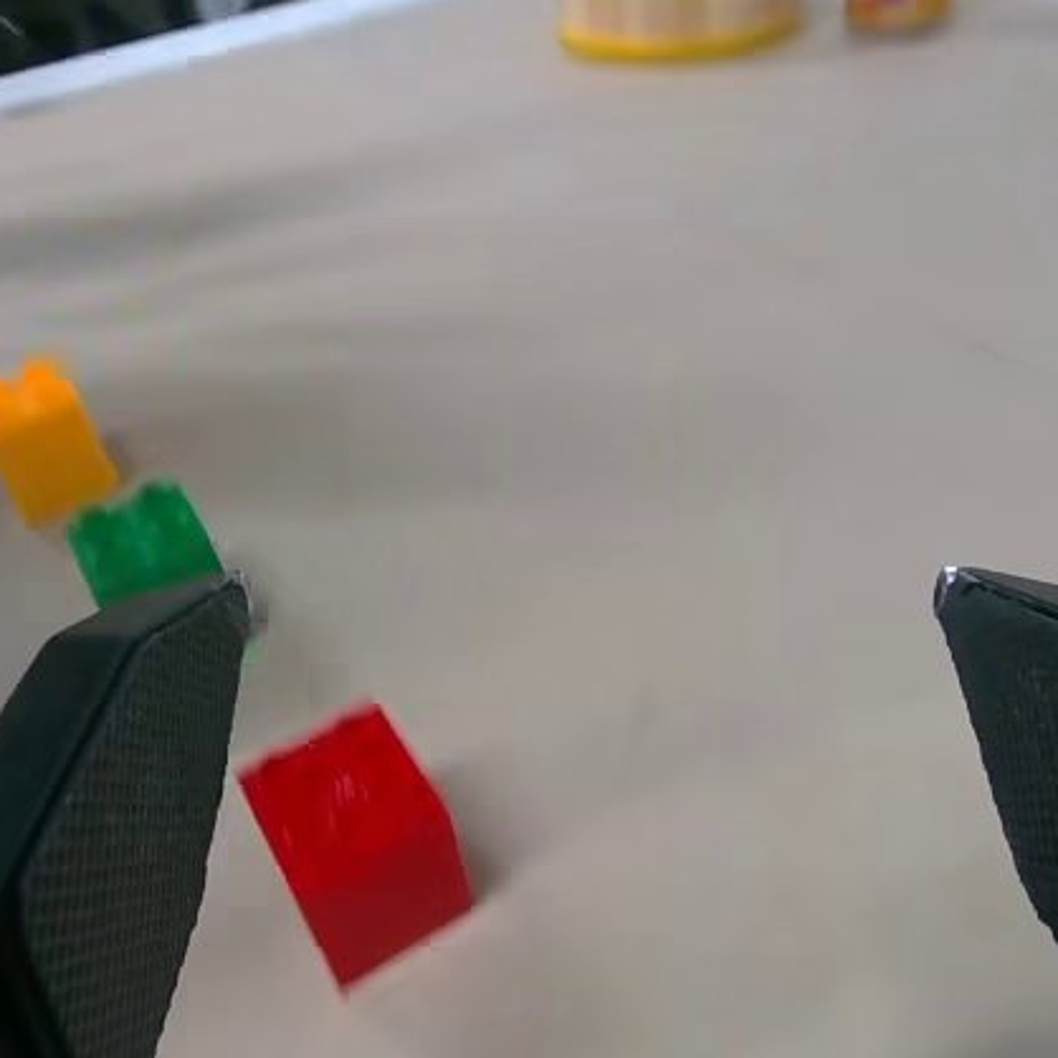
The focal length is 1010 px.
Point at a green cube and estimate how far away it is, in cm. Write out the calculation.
Pixel: (143, 545)
Edge pixels: (81, 572), (199, 520)
Size in pixels = sqrt((199 - 81)**2 + (572 - 520)**2) = 129 px
Real size ~ 3.1 cm
Depth = focal length * real size / size in pixels = 1010 * 3.1 / 129 = 24.3 cm
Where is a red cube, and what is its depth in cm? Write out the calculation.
Pixel: (355, 823)
Edge pixels: (286, 883), (442, 797)
Size in pixels = sqrt((442 - 286)**2 + (883 - 797)**2) = 178 px
Real size ~ 2.9 cm
Depth = focal length * real size / size in pixels = 1010 * 2.9 / 178 = 16.5 cm
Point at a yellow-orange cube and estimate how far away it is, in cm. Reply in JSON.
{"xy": [31, 418], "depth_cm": 29.6}
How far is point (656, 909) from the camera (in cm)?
18.9
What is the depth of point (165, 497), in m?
0.26
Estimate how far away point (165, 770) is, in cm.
7.7
